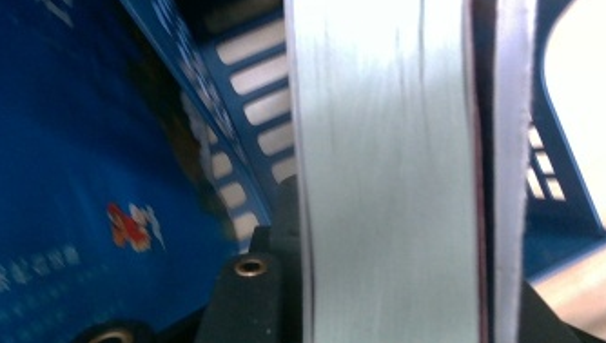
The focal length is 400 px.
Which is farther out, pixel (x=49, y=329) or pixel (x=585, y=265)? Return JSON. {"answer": "pixel (x=585, y=265)"}
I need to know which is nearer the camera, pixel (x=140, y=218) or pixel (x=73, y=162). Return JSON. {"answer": "pixel (x=73, y=162)"}
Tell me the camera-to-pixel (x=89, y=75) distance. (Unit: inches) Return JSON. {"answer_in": 5.8}
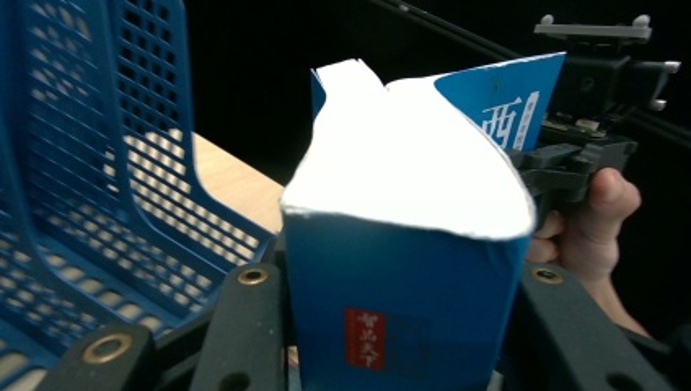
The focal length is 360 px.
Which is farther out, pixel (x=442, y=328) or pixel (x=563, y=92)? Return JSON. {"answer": "pixel (x=563, y=92)"}
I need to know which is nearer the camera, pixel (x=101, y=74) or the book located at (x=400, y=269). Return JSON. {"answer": "book located at (x=400, y=269)"}
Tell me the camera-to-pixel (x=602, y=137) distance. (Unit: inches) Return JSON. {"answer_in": 8.2}
